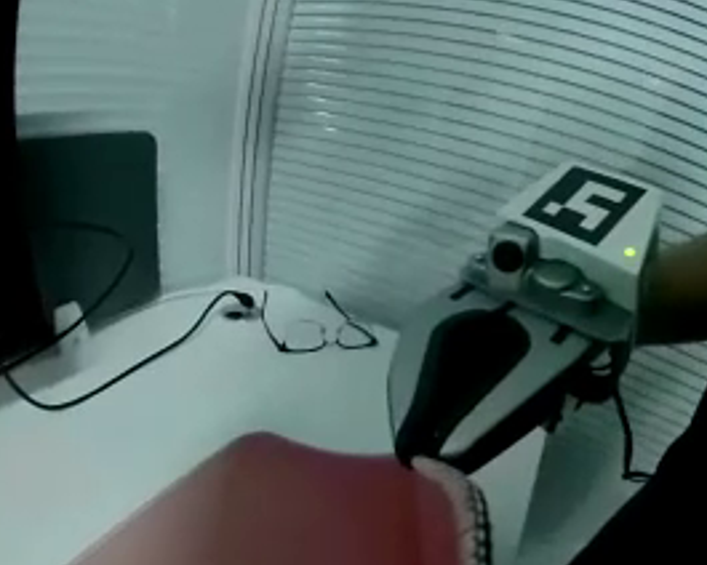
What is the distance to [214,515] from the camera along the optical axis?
0.283 m

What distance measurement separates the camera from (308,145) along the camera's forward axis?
2.448ft

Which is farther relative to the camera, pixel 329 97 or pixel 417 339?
pixel 329 97

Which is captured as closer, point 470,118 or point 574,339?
point 574,339

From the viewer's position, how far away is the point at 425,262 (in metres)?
0.674

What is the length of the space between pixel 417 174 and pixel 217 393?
1.448 feet

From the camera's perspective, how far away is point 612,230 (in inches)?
7.07

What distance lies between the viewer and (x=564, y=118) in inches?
20.69

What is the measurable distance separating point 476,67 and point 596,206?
474 mm

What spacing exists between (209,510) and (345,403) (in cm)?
20.9

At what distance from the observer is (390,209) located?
0.688 m

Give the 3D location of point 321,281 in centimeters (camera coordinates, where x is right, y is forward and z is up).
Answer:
(-6.1, 78.9, 0.3)

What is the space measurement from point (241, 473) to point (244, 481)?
0.040 feet

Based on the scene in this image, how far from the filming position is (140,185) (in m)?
0.546

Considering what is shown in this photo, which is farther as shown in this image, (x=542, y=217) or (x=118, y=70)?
(x=118, y=70)

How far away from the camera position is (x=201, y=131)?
2.234ft

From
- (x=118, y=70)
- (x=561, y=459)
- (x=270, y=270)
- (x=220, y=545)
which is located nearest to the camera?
(x=220, y=545)

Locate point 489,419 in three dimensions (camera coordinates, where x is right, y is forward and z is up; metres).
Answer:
(0.058, 0.159, -0.059)

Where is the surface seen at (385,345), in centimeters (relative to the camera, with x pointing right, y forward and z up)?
(4.8, 61.5, -9.5)

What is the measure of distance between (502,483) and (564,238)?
28.1 centimetres

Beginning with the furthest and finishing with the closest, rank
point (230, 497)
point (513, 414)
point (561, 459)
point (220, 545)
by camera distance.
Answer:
1. point (561, 459)
2. point (230, 497)
3. point (220, 545)
4. point (513, 414)

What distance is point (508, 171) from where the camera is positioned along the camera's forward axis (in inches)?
22.82

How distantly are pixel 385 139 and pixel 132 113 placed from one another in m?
0.377
